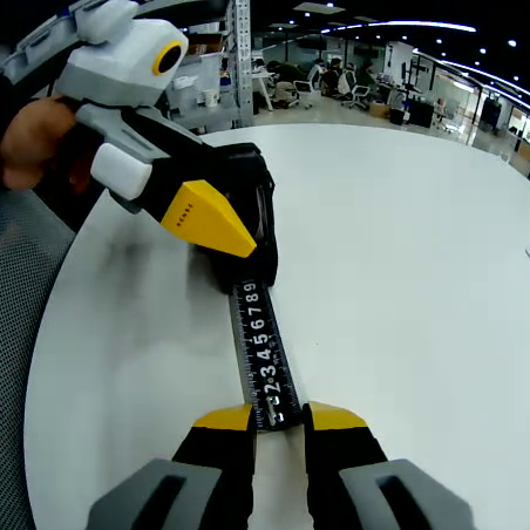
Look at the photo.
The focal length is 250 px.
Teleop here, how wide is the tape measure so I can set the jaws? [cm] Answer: around 2.6 cm
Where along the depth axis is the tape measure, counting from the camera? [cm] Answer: around 13.0 cm
